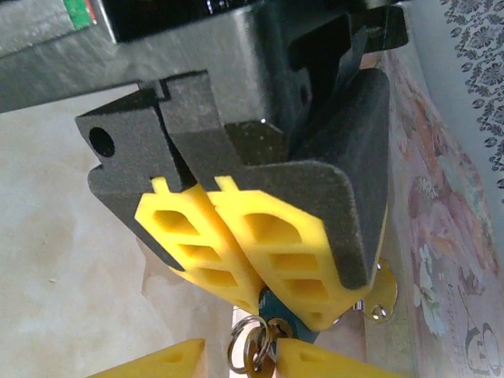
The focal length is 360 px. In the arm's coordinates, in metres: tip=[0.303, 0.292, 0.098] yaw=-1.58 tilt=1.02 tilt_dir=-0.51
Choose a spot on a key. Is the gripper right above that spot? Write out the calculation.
Key: pixel (259, 362)
Spot straight below the gripper: (243, 356)
Gap right in the image ≈ 0.000 m
Gap up in the image ≈ -0.001 m
Image right, in the arm's axes = (cos(yaw), sin(yaw)) = (cos(-1.58), sin(-1.58)) = (-0.009, -1.000)
Image up, in the arm's axes = (-sin(yaw), cos(yaw)) = (1.000, -0.009)
Move = gap right × image right + gap up × image up = 0.000 × (-0.009, -1.000) + (-0.001) × (1.000, -0.009) = (-0.001, 0.000) m
Goal = tip + move = (0.303, 0.292) + (-0.001, 0.000) = (0.302, 0.292) m
Length of the move = √((-0.001)² + 0.000²) = 0.001 m
Lined up (within 0.02 m)? 0.001 < 0.02, so yes
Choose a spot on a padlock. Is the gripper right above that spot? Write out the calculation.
Padlock: pixel (274, 313)
Spot straight below the gripper: (243, 356)
Gap right in the image ≈ 0.006 m
Gap up in the image ≈ 0.011 m
Image right, in the arm's axes = (cos(yaw), sin(yaw)) = (cos(-1.58), sin(-1.58)) = (-0.009, -1.000)
Image up, in the arm's axes = (-sin(yaw), cos(yaw)) = (1.000, -0.009)
Move = gap right × image right + gap up × image up = 0.006 × (-0.009, -1.000) + 0.011 × (1.000, -0.009) = (0.011, -0.006) m
Goal = tip + move = (0.303, 0.292) + (0.011, -0.006) = (0.314, 0.286) m
Length of the move = √(0.011² + (-0.006)²) = 0.013 m
Lined up (within 0.02 m)? 0.013 < 0.02, so yes
